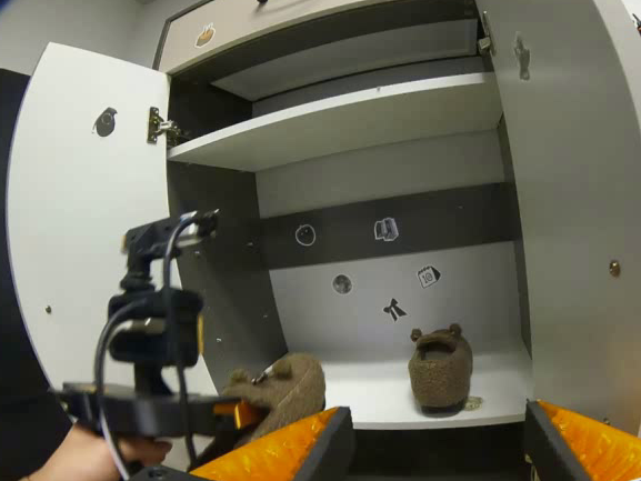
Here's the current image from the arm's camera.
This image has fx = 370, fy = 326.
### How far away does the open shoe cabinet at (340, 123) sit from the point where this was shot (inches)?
19.3 inches

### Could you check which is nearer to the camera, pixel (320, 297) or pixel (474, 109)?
pixel (474, 109)

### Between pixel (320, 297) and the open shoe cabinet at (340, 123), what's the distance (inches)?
16.4 inches

